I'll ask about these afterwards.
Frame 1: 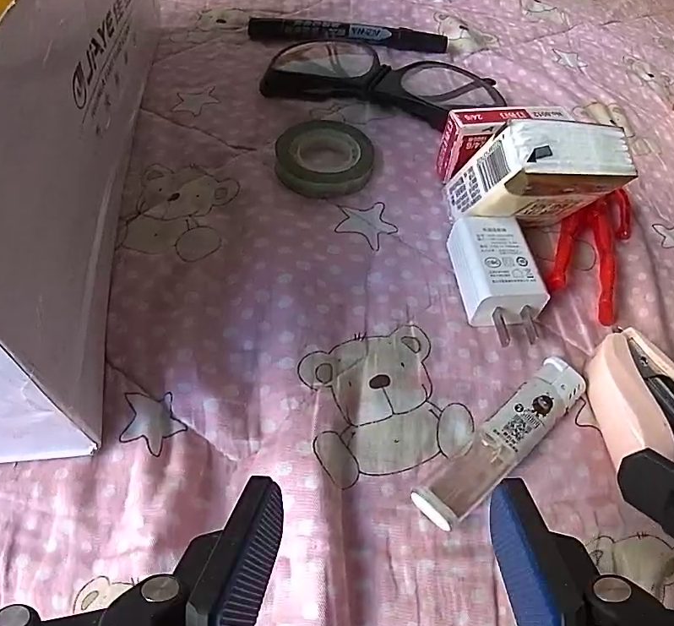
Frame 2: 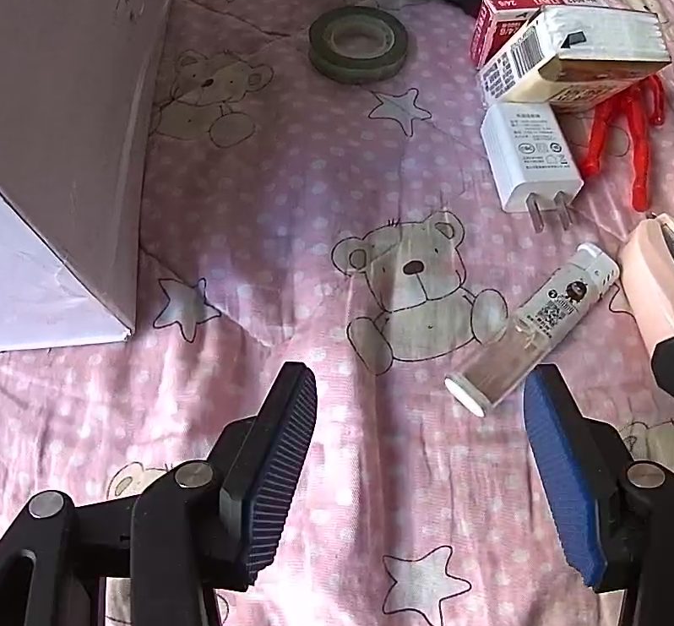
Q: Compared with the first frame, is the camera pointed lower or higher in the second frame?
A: lower
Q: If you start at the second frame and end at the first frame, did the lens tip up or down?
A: up
